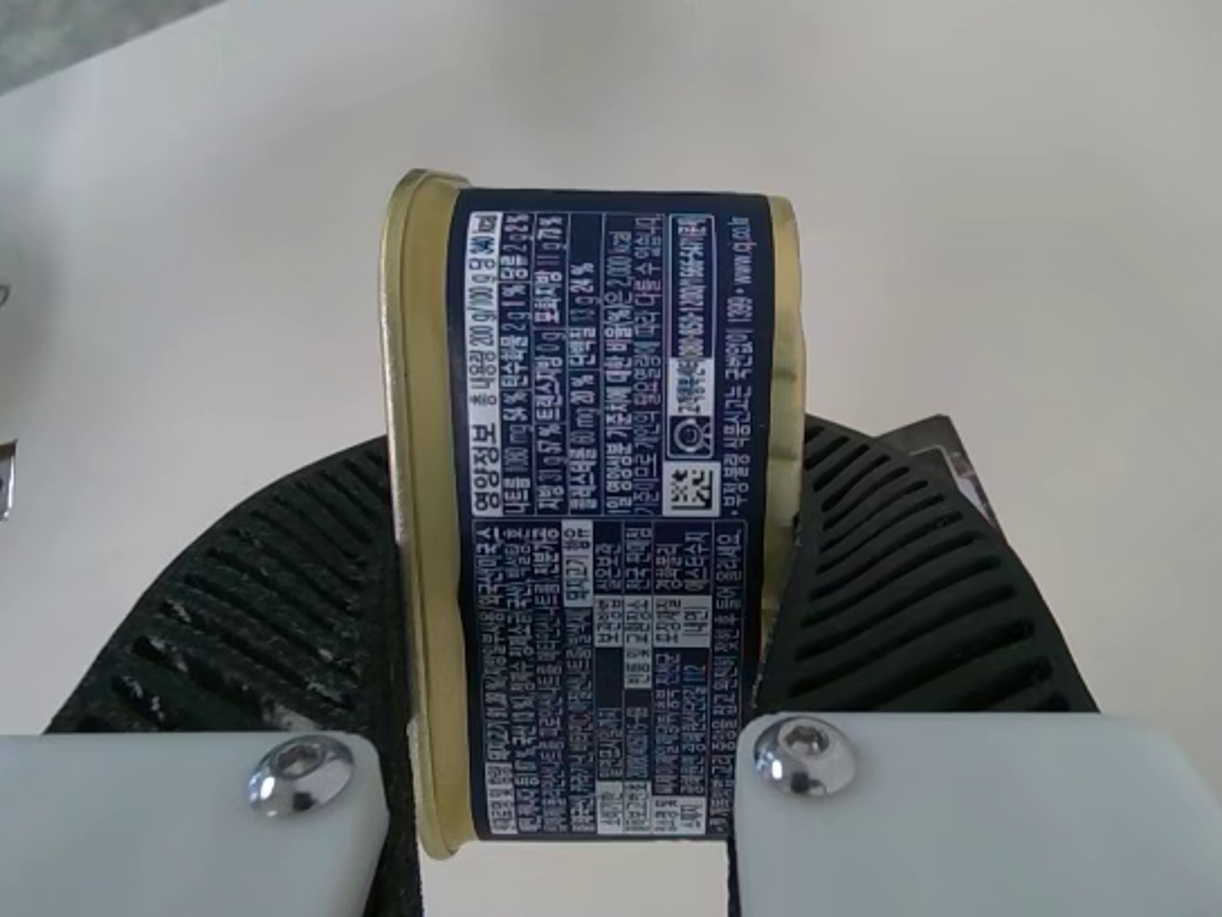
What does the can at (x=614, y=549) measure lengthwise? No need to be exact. 8 cm
